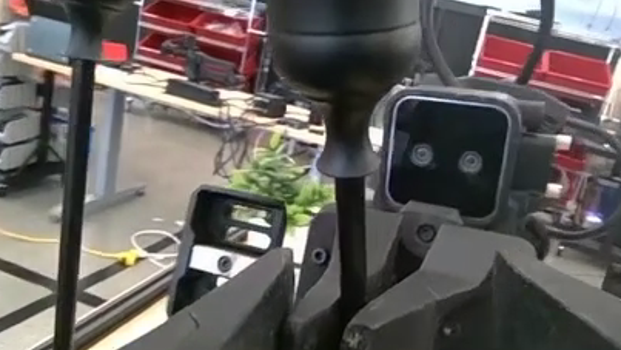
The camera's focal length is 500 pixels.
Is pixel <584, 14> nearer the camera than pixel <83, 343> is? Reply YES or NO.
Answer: NO
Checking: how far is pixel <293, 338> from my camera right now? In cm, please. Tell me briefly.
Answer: The camera is separated from pixel <293, 338> by 10.6 centimeters.
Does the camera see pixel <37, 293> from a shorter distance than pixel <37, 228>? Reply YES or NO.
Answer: YES
